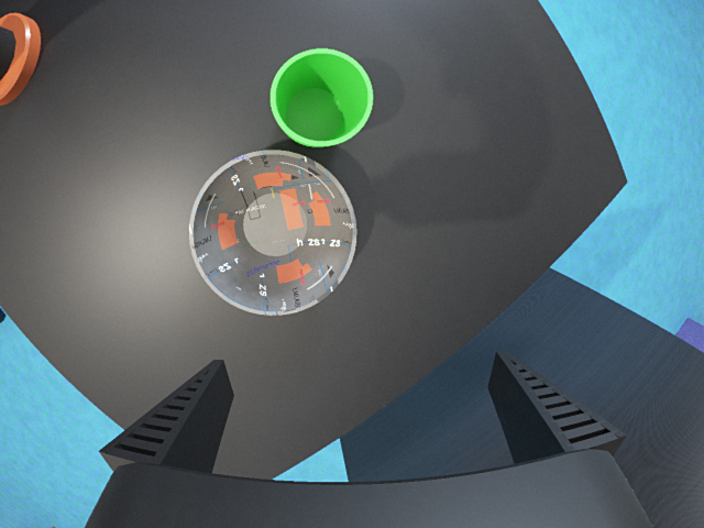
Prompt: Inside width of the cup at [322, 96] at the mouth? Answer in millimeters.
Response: About 49 mm

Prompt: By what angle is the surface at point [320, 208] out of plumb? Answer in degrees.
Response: About 41 degrees

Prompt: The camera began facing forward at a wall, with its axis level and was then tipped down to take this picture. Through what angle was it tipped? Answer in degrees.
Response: About 70 degrees

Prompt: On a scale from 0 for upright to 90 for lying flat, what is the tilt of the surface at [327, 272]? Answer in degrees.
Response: About 29 degrees

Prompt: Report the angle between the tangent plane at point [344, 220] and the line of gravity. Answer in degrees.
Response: About 24 degrees

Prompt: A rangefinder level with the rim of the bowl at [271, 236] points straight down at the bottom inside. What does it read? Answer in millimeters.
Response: About 42 mm

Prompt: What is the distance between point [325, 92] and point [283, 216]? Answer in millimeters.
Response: About 100 mm

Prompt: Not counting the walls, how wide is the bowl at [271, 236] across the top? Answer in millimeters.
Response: About 108 mm

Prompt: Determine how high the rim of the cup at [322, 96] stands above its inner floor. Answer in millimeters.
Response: About 79 mm

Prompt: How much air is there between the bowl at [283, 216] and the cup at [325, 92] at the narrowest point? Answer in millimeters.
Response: About 7 mm

